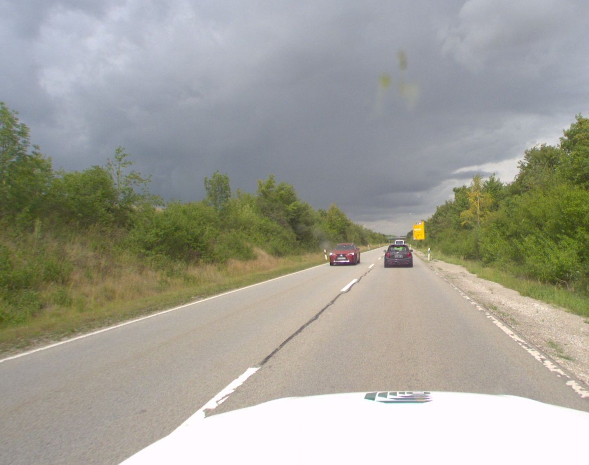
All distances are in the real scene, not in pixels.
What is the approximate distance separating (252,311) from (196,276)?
30.0 ft

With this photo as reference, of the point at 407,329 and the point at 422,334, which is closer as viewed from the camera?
the point at 422,334

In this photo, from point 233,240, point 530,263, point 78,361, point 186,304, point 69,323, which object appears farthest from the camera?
point 233,240

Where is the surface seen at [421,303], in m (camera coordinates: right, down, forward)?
(3.07, 1.69, 9.30)

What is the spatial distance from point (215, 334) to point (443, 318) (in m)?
4.08

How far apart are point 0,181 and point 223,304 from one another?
1213cm

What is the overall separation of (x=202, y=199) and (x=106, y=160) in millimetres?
8935

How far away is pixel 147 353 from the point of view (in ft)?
20.8

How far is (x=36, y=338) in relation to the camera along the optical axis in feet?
26.0

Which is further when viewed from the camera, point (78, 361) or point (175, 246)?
point (175, 246)

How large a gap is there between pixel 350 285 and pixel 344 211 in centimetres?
6026

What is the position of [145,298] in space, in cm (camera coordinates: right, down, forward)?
(-449, 210, 1433)

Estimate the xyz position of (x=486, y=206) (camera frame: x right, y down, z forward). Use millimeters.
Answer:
(19821, -2691, 38459)

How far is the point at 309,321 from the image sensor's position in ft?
25.7

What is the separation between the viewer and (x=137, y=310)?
10.6 metres

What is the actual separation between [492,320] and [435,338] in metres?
1.81

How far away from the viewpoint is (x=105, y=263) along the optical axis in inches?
647

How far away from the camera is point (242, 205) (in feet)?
125

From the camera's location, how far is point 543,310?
8.14 meters

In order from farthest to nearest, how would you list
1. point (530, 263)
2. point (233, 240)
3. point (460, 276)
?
point (233, 240) > point (460, 276) > point (530, 263)

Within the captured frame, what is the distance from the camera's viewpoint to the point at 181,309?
34.6ft

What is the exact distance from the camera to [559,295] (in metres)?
9.48

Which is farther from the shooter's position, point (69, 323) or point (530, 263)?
point (530, 263)
